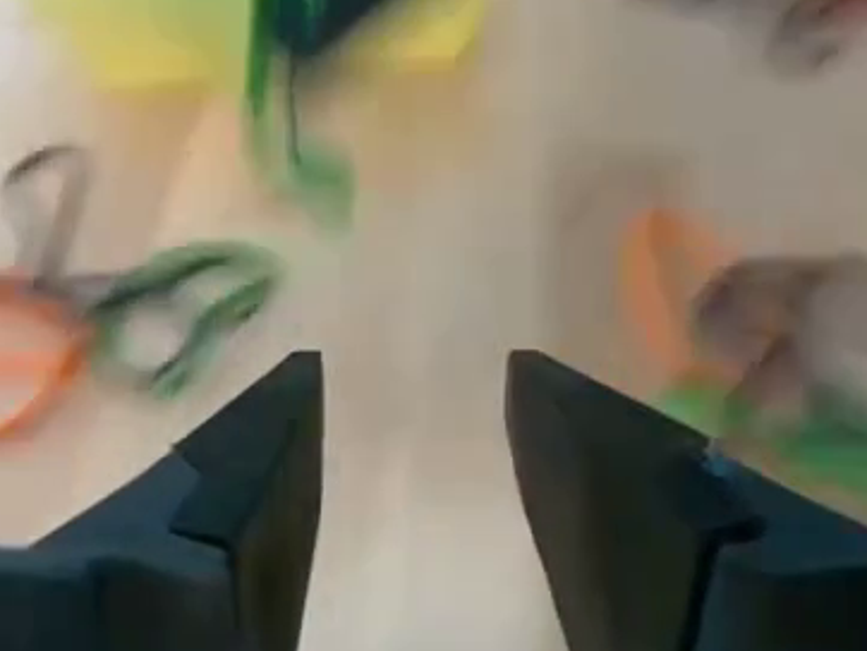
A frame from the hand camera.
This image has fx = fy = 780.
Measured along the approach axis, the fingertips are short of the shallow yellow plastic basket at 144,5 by 21.7 centimetres.
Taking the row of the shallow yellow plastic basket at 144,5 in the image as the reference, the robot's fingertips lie below it.
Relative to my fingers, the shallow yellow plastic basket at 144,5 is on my left.
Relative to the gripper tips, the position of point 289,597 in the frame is lower.
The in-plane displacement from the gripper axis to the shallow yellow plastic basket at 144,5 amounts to 8.8 centimetres to the left and 4.7 centimetres up.
